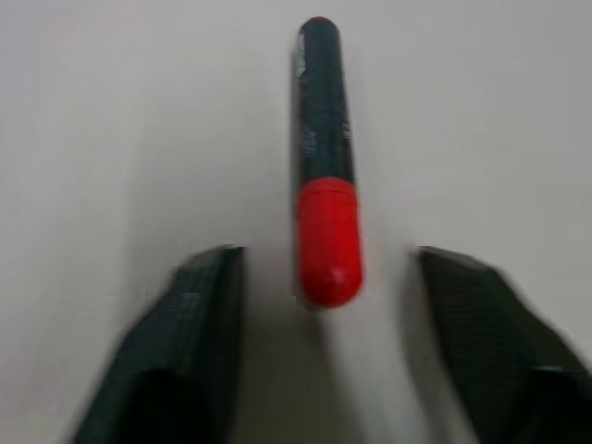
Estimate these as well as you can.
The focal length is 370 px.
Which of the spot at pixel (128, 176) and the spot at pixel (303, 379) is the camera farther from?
the spot at pixel (128, 176)
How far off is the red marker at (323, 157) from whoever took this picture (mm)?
96mm
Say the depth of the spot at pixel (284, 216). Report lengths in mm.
108mm
